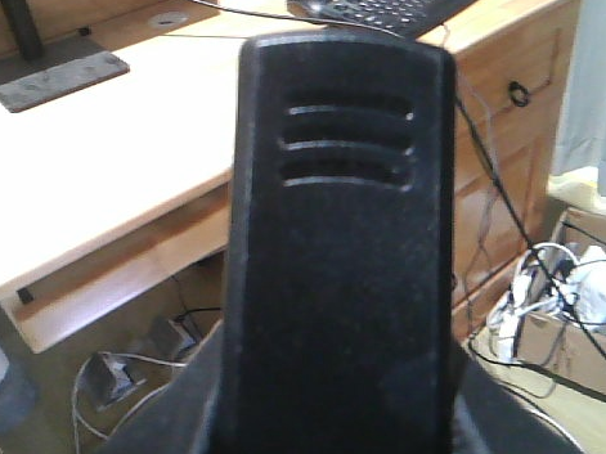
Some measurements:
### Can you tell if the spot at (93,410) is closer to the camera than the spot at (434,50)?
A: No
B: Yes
A: No

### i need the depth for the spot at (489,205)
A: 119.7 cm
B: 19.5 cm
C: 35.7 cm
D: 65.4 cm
A: 119.7 cm

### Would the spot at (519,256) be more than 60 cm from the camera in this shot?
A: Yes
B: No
A: Yes

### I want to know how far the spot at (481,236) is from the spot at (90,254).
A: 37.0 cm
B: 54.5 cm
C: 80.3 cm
C: 80.3 cm

